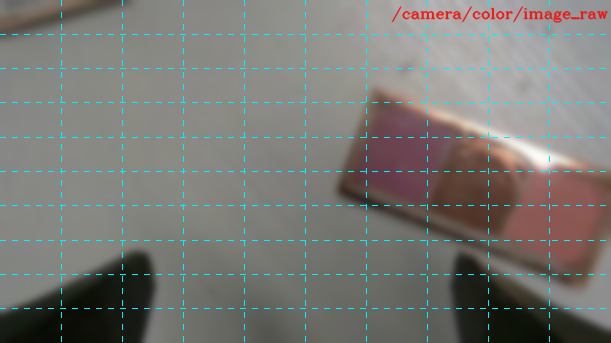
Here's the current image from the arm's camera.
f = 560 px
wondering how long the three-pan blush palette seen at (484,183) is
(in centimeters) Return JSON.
{"estimate_cm": 10.6}

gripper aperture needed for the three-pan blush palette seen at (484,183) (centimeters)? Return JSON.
{"estimate_cm": 4.6}

